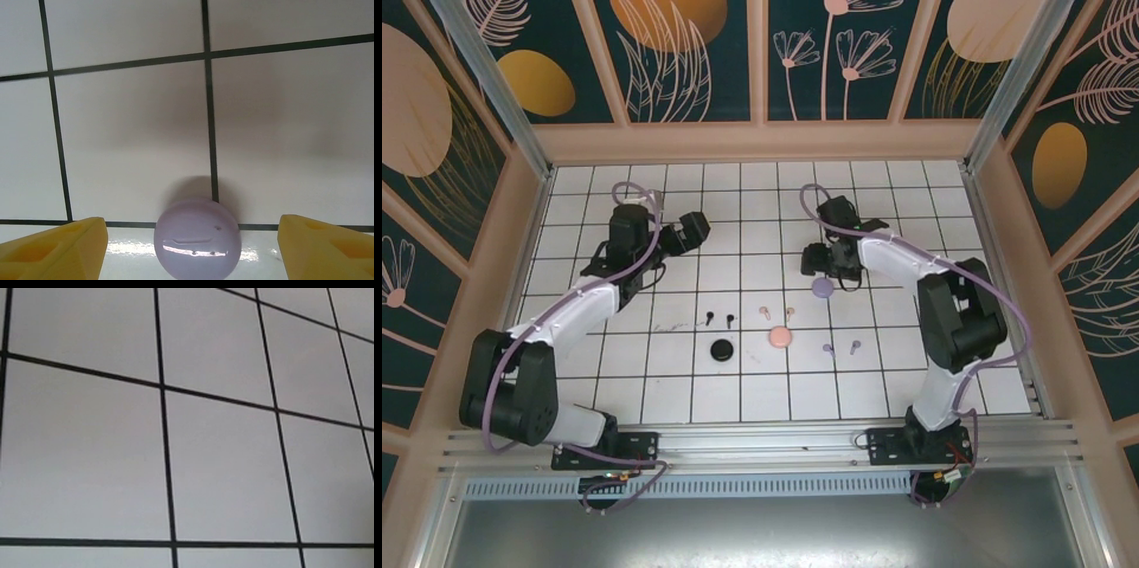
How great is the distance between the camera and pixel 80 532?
0.266m

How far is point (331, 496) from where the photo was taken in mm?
381

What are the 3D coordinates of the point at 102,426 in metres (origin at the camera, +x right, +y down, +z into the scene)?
(-0.049, -0.001, 0.295)

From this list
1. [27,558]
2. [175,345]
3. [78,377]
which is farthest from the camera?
[175,345]

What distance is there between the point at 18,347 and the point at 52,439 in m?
0.055

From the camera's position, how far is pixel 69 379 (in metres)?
0.294

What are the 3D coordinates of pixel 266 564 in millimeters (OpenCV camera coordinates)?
(50, 86, 324)

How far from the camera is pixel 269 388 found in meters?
0.388

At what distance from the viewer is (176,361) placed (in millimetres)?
345

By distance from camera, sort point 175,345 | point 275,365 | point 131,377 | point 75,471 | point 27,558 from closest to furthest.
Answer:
point 27,558 → point 75,471 → point 131,377 → point 175,345 → point 275,365

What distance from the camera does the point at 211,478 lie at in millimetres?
325

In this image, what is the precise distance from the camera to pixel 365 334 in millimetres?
499

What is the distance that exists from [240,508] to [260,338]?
0.146 metres

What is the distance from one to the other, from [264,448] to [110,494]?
0.125 meters

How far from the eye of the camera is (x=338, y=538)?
370mm

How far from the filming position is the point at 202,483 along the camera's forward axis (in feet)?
1.050

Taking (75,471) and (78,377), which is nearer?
(75,471)

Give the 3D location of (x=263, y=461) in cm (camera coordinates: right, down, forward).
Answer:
(5.3, 2.3, 35.5)

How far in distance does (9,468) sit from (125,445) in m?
0.068

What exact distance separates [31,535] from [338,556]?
0.218m

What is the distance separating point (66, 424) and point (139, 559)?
0.274 feet

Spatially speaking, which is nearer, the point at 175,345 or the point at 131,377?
the point at 131,377

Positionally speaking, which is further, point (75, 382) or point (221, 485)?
point (221, 485)
